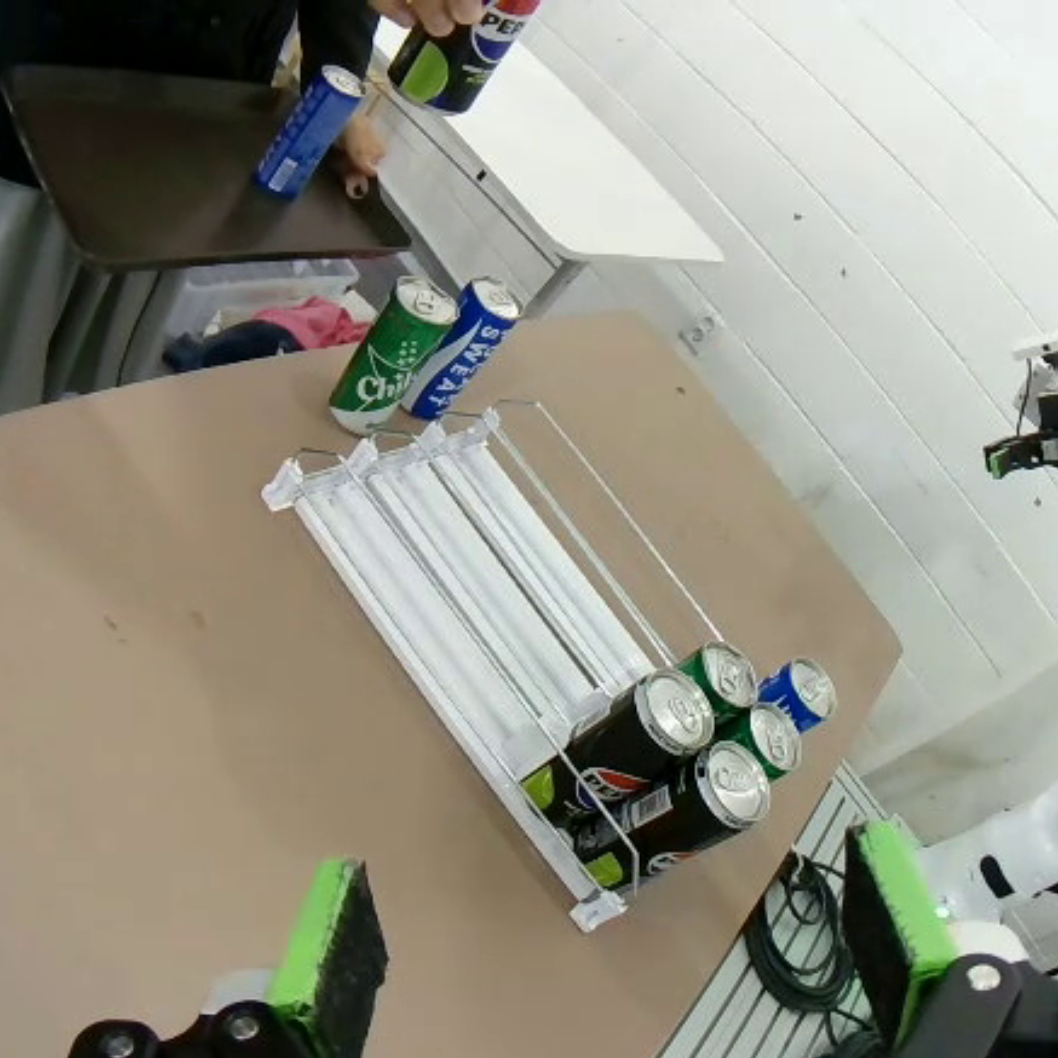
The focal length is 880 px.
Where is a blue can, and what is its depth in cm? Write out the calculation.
Position in the image: (800, 688)
Edge pixels: (780, 668), (820, 723)
Apparent size = √((820 − 780)² + (723 − 668)²) = 68 px
True size ≈ 5.0 cm
Distance from the camera = focal length × true size ÷ apparent size = 880 × 5.0 ÷ 68 = 64.7 cm
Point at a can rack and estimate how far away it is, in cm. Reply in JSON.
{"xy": [483, 604], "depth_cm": 66.1}
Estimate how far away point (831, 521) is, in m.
2.13
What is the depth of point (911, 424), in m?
1.96
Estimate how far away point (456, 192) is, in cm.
236.3
